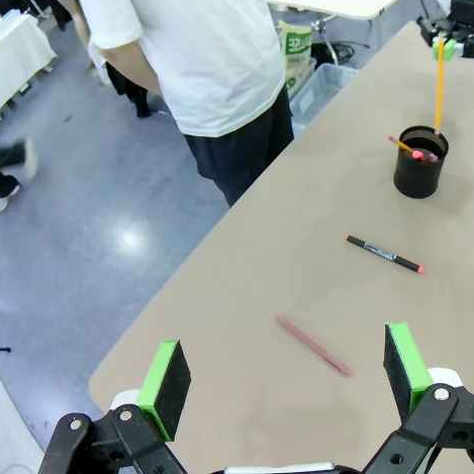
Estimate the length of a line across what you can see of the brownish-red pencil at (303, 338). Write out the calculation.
True size ~ 14.2 cm
Edge pixels: (277, 317), (350, 375)
Size in the image = sqrt((350 - 277)**2 + (375 - 317)**2) = 93 px
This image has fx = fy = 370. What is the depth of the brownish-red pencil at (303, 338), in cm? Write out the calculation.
Distance from the camera = focal length * true size / size in the image = 370 * 14.2 / 93 = 56.5 cm
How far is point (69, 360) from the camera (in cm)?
156.8
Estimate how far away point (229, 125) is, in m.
0.89
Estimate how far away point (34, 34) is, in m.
2.70
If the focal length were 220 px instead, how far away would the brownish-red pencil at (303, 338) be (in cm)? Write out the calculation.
Distance from the camera = focal length * true size / size in the image = 220 * 14.2 / 93 = 33.6 cm
